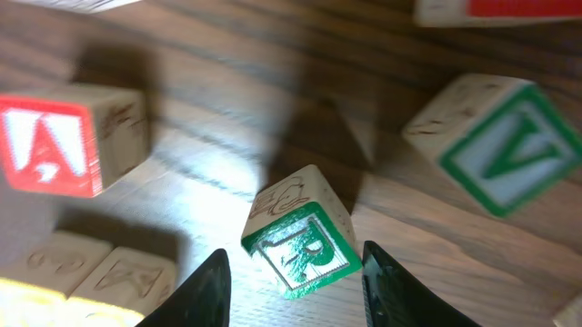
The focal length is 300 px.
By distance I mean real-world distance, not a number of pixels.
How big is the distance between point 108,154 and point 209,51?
48mm

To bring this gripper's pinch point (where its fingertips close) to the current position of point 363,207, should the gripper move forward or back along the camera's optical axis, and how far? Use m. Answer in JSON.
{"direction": "forward", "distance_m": 0.027}

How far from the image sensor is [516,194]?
0.272ft

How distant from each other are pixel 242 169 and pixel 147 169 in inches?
1.56

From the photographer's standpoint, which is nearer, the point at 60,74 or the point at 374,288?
the point at 374,288

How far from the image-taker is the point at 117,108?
96 millimetres

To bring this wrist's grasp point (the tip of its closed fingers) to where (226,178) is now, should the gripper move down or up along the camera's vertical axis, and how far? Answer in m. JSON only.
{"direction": "up", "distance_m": 0.028}

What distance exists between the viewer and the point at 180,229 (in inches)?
5.15

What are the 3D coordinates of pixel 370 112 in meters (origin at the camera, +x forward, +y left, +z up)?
(0.107, -0.030, 0.018)

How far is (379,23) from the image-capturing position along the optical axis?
97 mm

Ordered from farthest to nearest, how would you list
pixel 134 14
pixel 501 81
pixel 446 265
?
pixel 446 265 → pixel 134 14 → pixel 501 81

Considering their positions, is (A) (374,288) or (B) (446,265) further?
(B) (446,265)

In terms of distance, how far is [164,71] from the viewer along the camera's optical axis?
0.350 feet

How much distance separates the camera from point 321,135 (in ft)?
0.367

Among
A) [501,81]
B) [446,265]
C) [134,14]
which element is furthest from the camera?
[446,265]

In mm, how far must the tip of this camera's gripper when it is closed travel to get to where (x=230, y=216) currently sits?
42

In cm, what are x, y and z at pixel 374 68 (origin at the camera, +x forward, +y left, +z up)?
(10.2, -3.0, 3.2)

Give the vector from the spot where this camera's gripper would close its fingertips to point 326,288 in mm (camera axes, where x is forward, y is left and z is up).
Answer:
(43, -18, -24)

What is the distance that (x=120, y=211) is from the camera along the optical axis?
12.9cm

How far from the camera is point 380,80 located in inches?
4.07

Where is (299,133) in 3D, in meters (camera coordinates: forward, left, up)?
(0.112, -0.004, 0.011)

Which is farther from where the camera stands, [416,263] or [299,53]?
[416,263]

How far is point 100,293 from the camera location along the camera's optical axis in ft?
0.368

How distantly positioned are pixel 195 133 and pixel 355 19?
0.232 ft

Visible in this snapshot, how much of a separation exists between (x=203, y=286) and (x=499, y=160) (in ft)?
0.275

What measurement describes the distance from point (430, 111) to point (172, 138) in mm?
96

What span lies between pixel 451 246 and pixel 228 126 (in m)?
0.106
